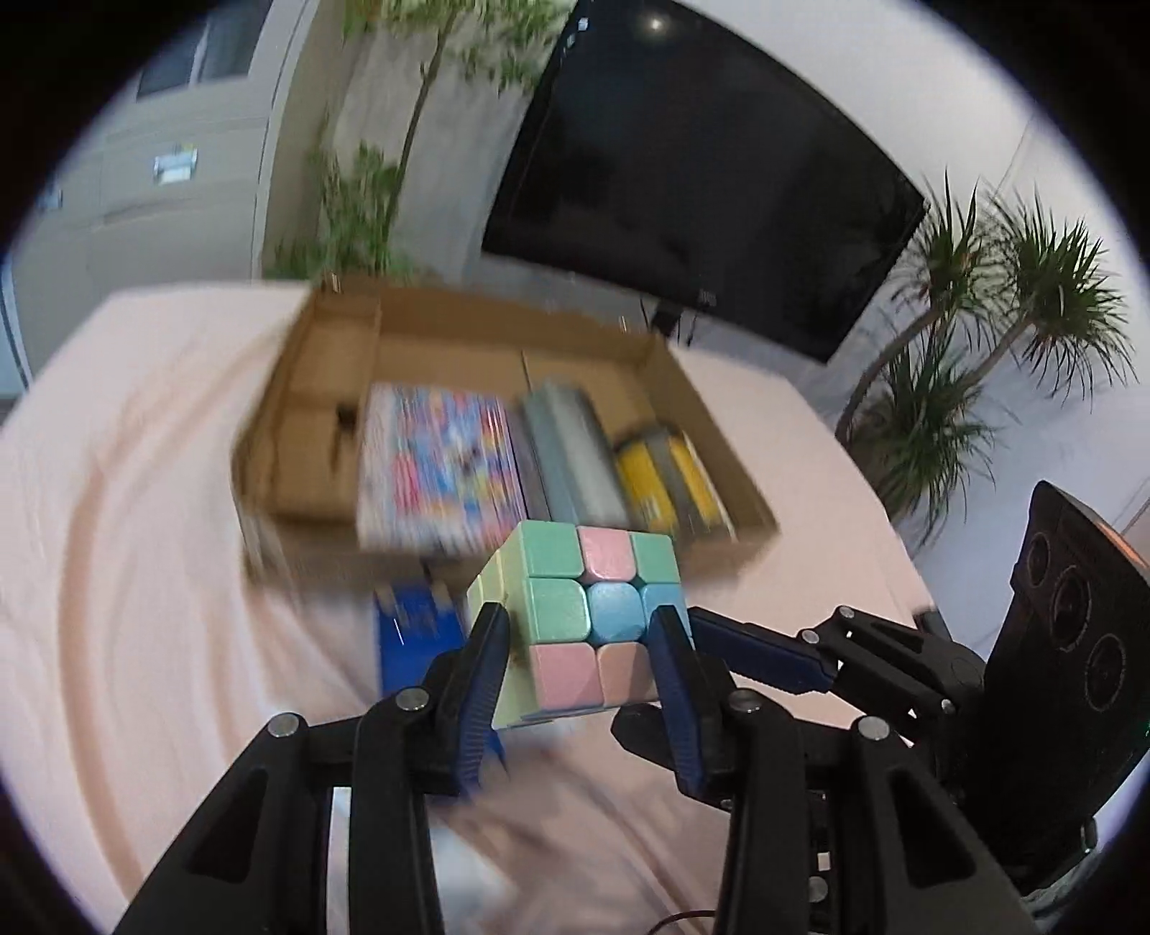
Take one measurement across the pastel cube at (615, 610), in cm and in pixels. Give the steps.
Physical size ≈ 1.8 cm
Opposite edges: (615, 581), (617, 642)
Apparent size = √((617 − 615)² + (642 − 581)²) = 61 px
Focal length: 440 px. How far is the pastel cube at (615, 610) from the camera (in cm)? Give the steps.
Depth = focal length × physical size ÷ apparent size = 440 × 1.8 ÷ 61 = 13.0 cm
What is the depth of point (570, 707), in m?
0.107
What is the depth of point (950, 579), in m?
1.208
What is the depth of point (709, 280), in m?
0.959
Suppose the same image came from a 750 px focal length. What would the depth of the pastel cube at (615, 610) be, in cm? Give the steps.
Depth = focal length × physical size ÷ apparent size = 750 × 1.8 ÷ 61 = 22.1 cm
